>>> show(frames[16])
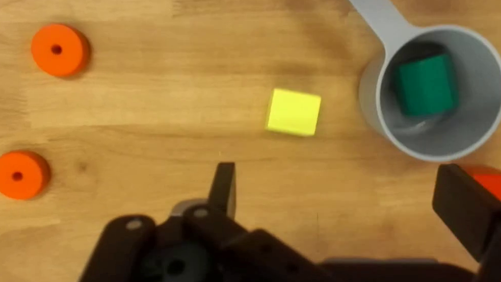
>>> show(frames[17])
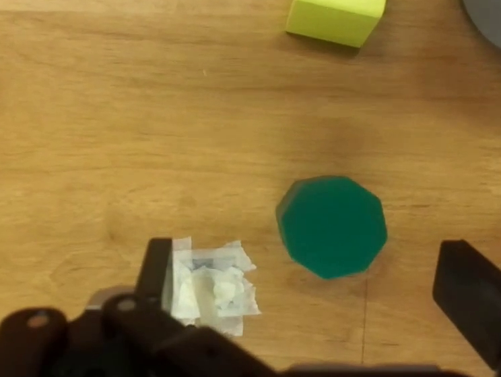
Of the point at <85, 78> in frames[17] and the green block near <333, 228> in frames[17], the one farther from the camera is the point at <85, 78> in frames[17].
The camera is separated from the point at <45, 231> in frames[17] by 22.0 cm.
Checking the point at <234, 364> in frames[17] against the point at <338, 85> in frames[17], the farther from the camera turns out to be the point at <338, 85> in frames[17].
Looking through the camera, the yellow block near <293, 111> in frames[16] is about 25.9 cm away.
